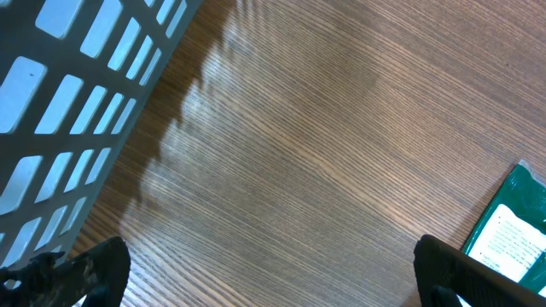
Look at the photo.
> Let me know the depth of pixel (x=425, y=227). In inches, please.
10 inches, roughly.
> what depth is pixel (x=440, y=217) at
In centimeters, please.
I'd say 24 centimeters.
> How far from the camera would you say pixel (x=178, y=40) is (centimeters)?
24 centimeters or so.
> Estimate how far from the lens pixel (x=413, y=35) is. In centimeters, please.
24 centimeters from the camera.
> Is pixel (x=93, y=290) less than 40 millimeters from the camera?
no
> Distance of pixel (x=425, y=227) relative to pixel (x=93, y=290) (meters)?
~0.25 meters
